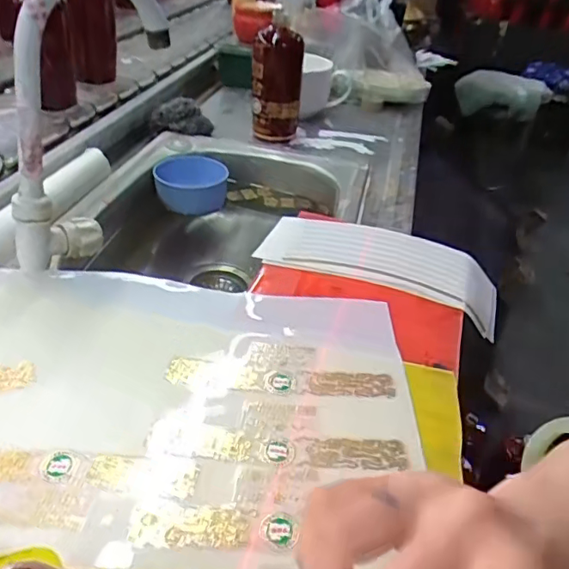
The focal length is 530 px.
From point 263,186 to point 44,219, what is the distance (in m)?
0.417

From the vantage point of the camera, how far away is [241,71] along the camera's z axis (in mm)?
1067

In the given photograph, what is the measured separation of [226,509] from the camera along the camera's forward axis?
35.4 centimetres

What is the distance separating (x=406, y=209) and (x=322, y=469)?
44.2 cm

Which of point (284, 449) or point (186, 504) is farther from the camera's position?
point (284, 449)

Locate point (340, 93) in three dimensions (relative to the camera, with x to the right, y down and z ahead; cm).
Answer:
(10.6, -36.2, 100.9)

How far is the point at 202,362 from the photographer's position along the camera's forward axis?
1.492 feet

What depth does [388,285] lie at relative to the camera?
57.3 centimetres

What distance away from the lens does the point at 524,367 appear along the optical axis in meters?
1.431

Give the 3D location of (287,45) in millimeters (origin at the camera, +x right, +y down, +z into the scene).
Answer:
(5, -360, 803)

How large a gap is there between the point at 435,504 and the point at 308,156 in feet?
2.396

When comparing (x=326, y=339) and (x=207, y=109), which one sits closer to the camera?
(x=326, y=339)

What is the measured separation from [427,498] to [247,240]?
716 millimetres

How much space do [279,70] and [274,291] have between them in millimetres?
455

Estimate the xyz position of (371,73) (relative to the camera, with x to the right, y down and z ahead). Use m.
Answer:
(0.174, -0.421, 1.065)

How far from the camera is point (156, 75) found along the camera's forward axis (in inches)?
41.92

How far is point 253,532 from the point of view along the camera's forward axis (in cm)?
34.3

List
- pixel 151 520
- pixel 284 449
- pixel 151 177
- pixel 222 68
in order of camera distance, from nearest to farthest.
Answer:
1. pixel 151 520
2. pixel 284 449
3. pixel 151 177
4. pixel 222 68

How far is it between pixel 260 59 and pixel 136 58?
39.3 cm

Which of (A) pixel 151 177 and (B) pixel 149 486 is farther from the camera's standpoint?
(A) pixel 151 177

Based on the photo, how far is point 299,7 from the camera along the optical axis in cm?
136.8

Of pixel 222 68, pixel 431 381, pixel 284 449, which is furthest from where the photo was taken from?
pixel 222 68

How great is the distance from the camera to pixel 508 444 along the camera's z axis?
101.9cm
